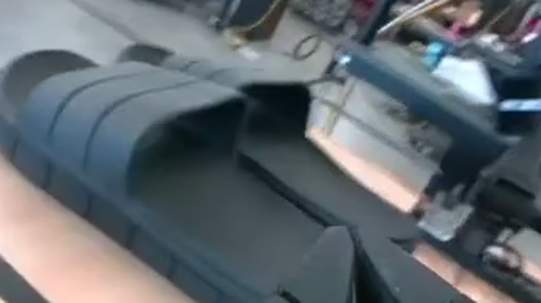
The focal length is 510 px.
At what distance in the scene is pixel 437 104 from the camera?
100.5cm

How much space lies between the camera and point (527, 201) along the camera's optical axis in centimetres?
67.7

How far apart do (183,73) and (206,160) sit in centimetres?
6.0

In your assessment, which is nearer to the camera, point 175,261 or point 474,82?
point 175,261

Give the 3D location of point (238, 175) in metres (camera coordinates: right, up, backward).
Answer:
(-0.019, -0.015, -0.319)

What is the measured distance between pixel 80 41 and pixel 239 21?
63.98 inches

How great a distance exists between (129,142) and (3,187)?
0.07 meters

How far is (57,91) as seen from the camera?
272 millimetres

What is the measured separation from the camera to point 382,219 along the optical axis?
33.8 cm

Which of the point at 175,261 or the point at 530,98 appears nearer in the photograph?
the point at 175,261

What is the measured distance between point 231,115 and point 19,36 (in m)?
2.97

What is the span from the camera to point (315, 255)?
90mm

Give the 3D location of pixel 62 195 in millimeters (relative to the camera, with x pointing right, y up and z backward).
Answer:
(-106, -23, -268)

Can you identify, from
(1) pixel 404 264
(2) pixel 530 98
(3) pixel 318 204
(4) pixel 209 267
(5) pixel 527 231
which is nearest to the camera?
(1) pixel 404 264

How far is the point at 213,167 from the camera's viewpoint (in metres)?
0.31

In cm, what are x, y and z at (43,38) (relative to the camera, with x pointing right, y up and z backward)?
(-129.4, 64.7, -301.1)

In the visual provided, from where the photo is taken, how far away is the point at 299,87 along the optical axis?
0.40 meters

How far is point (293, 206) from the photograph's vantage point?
31.1 centimetres

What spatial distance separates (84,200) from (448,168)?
2.792 ft

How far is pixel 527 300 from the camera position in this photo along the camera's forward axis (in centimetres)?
69.3

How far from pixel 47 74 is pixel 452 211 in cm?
68.4

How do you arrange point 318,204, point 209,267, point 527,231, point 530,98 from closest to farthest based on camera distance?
point 209,267 < point 318,204 < point 530,98 < point 527,231

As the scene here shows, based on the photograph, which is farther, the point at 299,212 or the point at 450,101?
the point at 450,101
